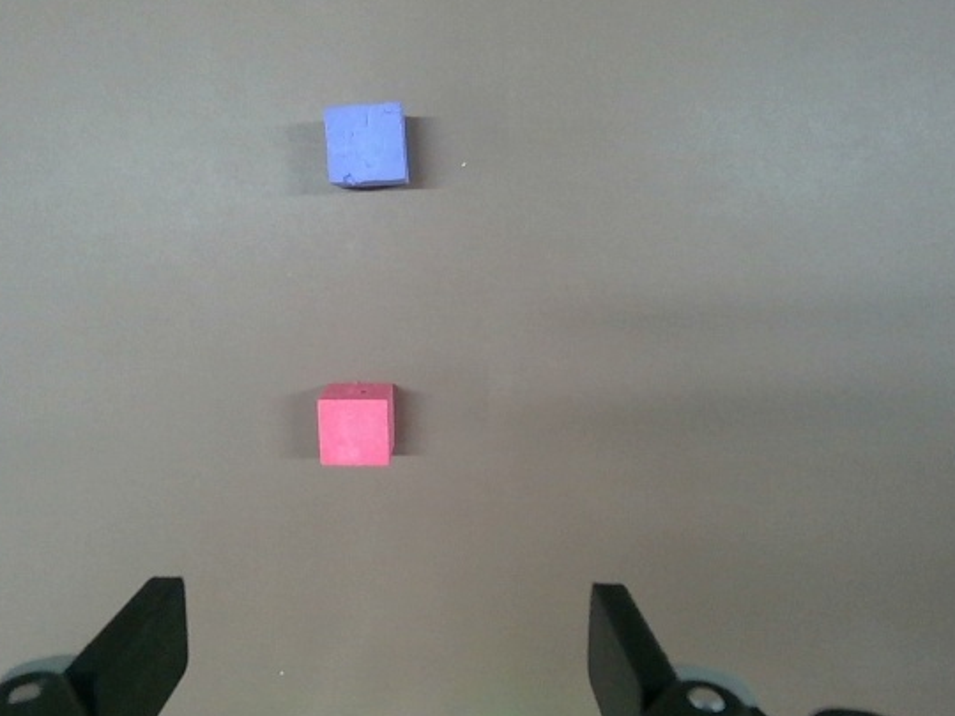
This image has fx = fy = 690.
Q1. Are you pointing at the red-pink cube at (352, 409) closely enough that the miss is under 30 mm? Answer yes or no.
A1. no

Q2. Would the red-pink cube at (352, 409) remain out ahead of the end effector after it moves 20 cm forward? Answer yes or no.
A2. yes

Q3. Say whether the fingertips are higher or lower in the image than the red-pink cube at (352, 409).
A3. lower

